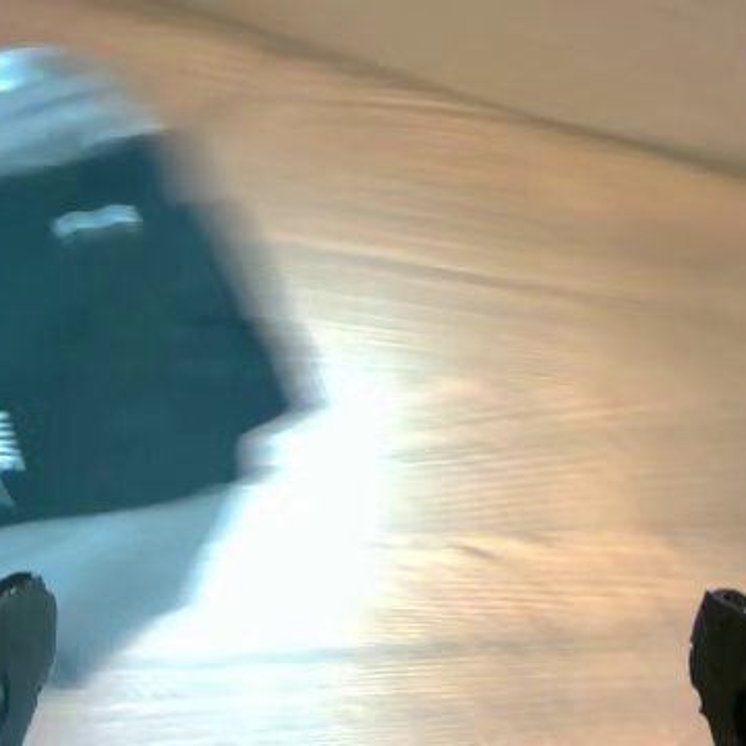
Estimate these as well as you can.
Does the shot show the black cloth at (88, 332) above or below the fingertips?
above

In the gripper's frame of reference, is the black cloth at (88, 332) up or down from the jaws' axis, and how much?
2 inches down

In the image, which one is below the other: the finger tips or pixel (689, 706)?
pixel (689, 706)

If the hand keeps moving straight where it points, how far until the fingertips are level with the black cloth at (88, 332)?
8 inches

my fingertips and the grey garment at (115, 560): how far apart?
11 inches

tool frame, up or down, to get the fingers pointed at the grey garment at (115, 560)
down

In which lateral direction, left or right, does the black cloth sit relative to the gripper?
left

